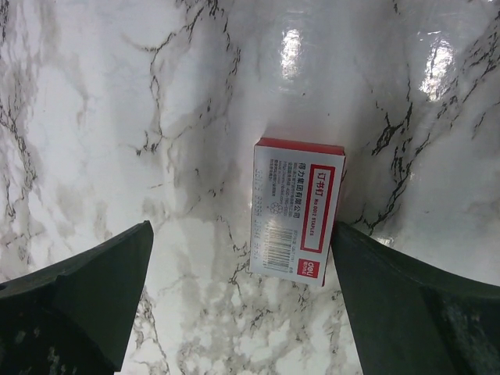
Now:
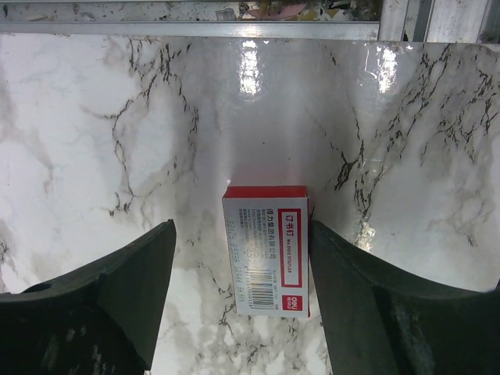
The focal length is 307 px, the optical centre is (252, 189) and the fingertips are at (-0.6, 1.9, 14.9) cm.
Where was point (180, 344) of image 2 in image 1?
[187, 297]
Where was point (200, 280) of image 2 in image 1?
[216, 233]
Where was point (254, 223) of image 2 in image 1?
[283, 177]
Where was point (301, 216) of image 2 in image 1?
[334, 175]
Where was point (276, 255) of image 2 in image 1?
[300, 214]
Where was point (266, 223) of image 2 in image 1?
[296, 178]
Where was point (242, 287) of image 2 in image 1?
[259, 244]
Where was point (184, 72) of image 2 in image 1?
[232, 7]
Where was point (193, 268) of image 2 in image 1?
[211, 220]
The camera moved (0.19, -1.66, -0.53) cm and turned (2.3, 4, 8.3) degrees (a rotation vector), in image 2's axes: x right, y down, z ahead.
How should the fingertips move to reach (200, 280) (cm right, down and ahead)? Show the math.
Match in image 1: (216, 233)
Lens distortion: small
Without the rotation = (216, 233) rotated by (-2.3, -4, -8.3) degrees = (202, 253)
Parallax in y = 253 - 280 = -27 px
Pixels from centre = 253 - 189 = 64 px
Depth = (focal length · move down - pixels from centre · move ahead) / parallax = (307 · (-1.66) - 64 · (-0.53)) / (-27) = (-509.62 - (-33.92)) / (-27) = -475.7 / (-27) = 17.6 cm
Right of the camera = (x - centre x) · depth / focal length = (200 - 252) · 17.6 / 307 = -3.0 cm
Down from the camera = (y - centre y) · depth / focal length = (280 - 189) · 17.6 / 307 = 5.2 cm
From the fingertips = (right, down, depth) - fingertips = (-3.0, 5.2, 17.6) - (-0.6, 1.9, 14.9) = (-2.4, 3.3, 2.7) cm
Would the fingertips close on that exact spot? no
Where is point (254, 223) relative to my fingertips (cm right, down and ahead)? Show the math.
Match in image 1: (283, 177)
Lens distortion: small
Without the rotation = (283, 177) rotated by (-2.3, -4, -8.3) degrees = (260, 187)
Parallax in y = 187 - 223 = -36 px
Pixels from centre = 187 - 189 = -2 px
Depth = (focal length · move down - pixels from centre · move ahead) / parallax = (307 · (-1.66) - (-2) · (-0.53)) / (-36) = (-509.62 - 1.06) / (-36) = -510.68 / (-36) = 14.2 cm
Right of the camera = (x - centre x) · depth / focal length = (254 - 252) · 14.2 / 307 = 0.1 cm
Down from the camera = (y - centre y) · depth / focal length = (223 - 189) · 14.2 / 307 = 1.6 cm
From the fingertips = (right, down, depth) - fingertips = (0.1, 1.6, 14.2) - (-0.6, 1.9, 14.9) = (0.7, -0.3, -0.7) cm
Would the fingertips close on that exact spot? yes
